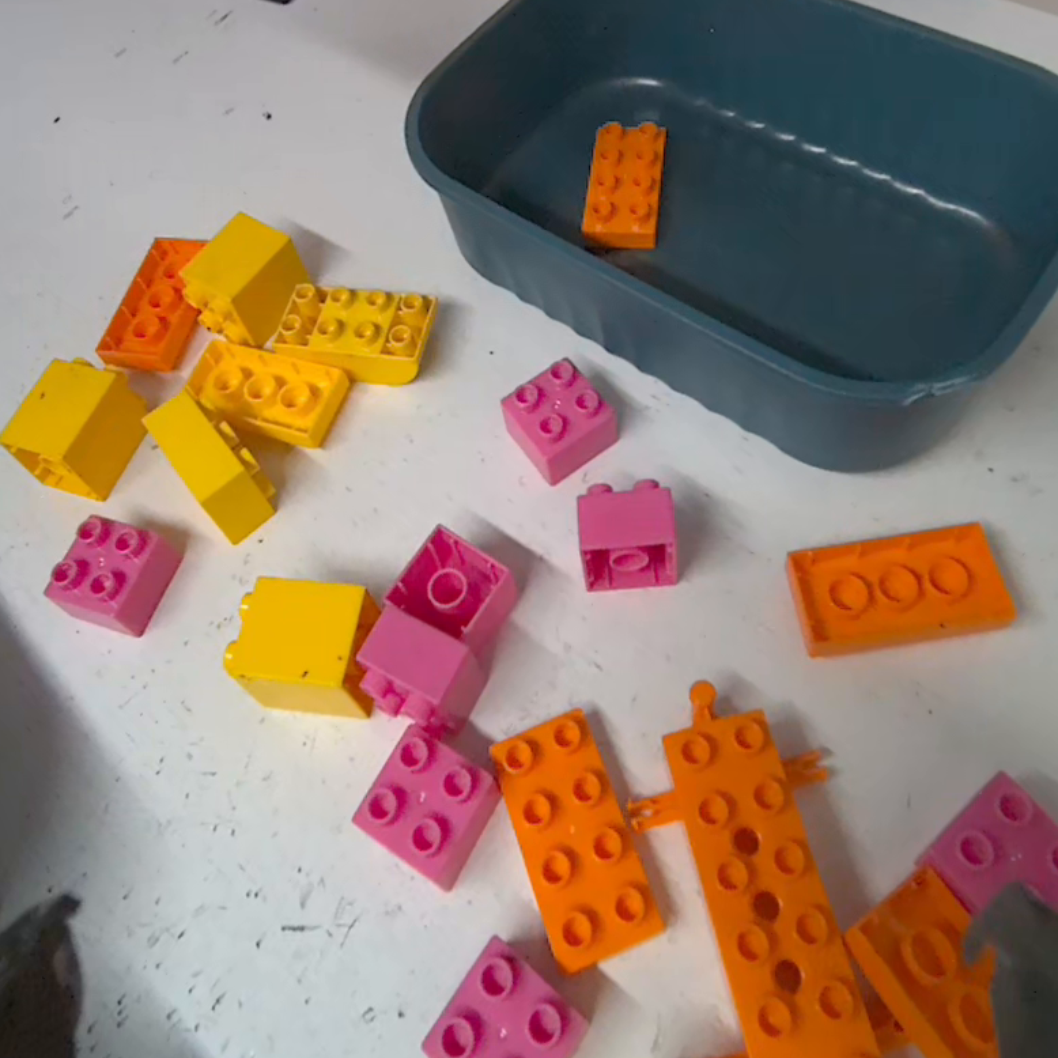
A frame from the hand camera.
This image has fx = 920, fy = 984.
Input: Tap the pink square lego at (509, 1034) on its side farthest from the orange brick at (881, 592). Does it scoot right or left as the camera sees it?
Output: Right
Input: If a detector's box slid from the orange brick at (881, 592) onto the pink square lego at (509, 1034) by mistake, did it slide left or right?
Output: Left
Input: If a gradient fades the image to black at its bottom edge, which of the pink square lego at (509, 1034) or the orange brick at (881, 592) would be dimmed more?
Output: The pink square lego
